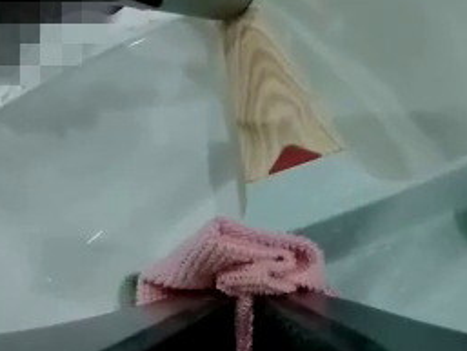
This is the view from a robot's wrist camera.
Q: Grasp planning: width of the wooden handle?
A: roughly 3.5 centimeters
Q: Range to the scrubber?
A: It's 10.4 centimeters away.
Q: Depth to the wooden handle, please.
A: It's about 11.2 centimeters away.
